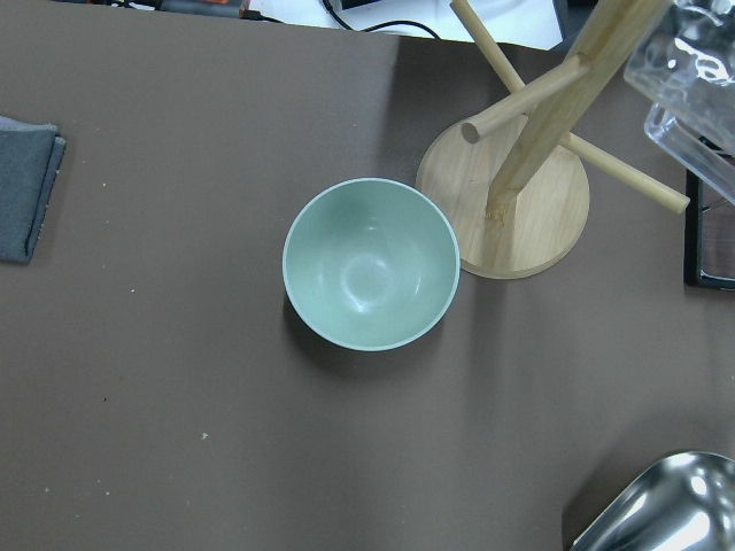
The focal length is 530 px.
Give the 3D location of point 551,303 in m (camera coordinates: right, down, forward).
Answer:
(0.156, 0.026, 0.454)

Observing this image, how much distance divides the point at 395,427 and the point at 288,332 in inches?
4.68

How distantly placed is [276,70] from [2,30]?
10.66 inches

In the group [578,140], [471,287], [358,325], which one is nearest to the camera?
[578,140]

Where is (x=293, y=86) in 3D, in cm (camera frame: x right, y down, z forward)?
(-7.0, -17.5, 49.5)

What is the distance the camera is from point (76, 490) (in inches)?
16.83

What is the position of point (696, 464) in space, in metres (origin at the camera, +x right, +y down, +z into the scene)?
(0.251, 0.146, 0.405)

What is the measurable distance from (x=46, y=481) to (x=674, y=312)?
53.9cm

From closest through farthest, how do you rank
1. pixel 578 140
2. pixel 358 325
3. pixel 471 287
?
1. pixel 578 140
2. pixel 358 325
3. pixel 471 287

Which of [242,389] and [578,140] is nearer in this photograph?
[578,140]

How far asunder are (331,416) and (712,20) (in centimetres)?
35.8

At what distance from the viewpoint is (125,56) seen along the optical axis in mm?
503

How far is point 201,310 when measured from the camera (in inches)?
17.92

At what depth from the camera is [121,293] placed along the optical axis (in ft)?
1.505

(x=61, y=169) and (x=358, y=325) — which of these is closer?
(x=358, y=325)

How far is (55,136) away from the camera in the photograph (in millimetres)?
482

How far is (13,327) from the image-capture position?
45.4cm

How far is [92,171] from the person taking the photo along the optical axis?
18.92 inches

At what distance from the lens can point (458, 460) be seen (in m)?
0.429

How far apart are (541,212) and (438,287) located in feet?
0.395

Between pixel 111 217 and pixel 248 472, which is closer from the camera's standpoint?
pixel 248 472

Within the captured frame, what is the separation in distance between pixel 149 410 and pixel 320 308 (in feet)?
0.550

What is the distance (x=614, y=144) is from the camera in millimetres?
481
